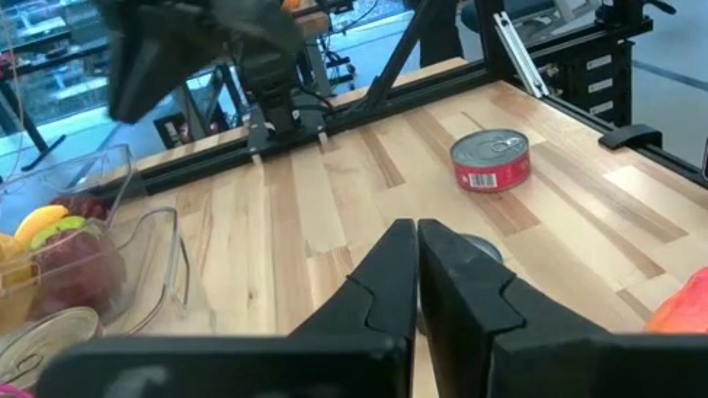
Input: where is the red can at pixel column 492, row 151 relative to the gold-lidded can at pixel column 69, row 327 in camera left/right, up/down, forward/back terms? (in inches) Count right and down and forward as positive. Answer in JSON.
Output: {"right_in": 15.2, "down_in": -6.0, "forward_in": 4.2}
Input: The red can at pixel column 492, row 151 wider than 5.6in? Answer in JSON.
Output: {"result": false}
